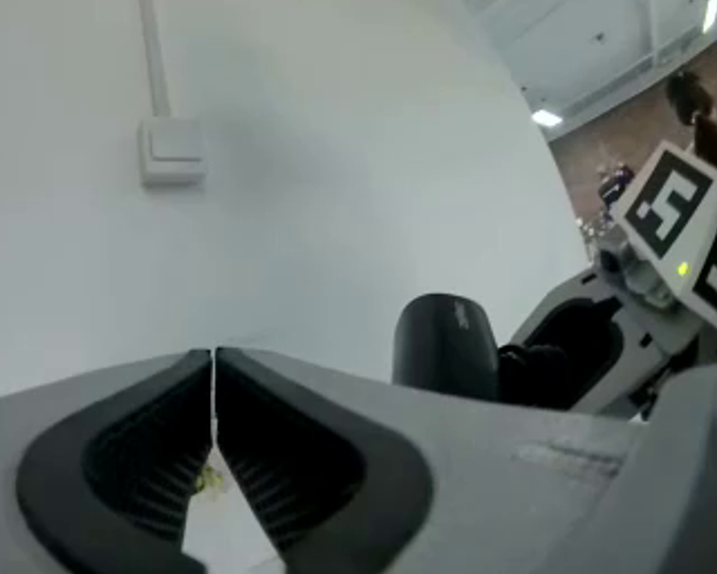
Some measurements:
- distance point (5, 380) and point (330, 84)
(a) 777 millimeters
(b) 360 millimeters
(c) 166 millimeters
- (a) 777 millimeters
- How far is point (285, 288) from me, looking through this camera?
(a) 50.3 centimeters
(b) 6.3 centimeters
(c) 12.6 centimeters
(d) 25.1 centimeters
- (a) 50.3 centimeters
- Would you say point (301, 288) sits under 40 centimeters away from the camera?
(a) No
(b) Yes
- (a) No
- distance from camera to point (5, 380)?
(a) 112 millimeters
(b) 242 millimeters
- (b) 242 millimeters
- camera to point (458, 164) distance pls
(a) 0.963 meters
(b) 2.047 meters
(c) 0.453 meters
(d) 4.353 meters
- (a) 0.963 meters
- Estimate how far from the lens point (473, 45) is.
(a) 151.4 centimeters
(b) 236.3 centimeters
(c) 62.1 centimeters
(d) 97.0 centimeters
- (a) 151.4 centimeters
